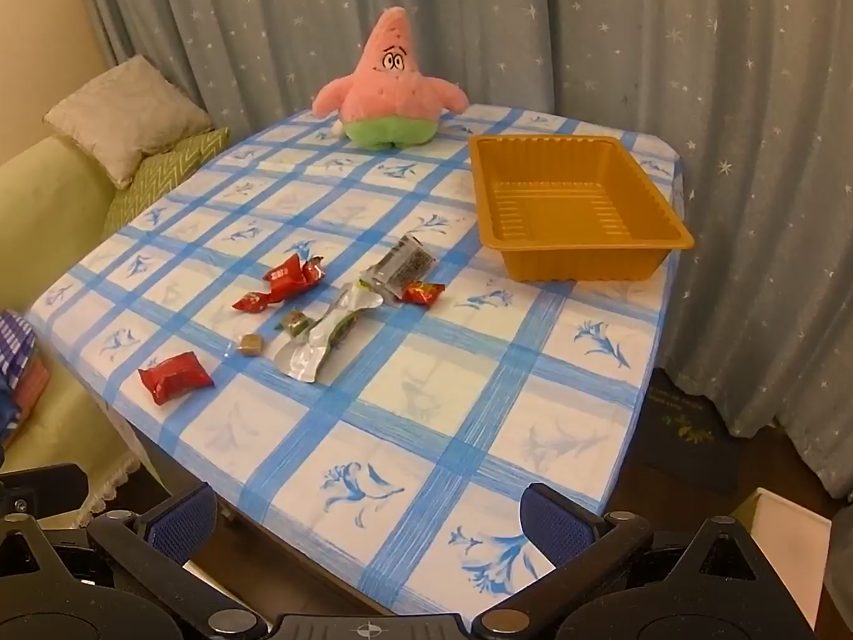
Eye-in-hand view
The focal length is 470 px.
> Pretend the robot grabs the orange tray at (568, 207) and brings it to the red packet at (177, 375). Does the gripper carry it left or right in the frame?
Left.
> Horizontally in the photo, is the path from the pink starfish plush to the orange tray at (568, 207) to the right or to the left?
Right.
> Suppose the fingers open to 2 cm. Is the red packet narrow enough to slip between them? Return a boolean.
False
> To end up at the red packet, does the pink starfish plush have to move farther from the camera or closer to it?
Closer.
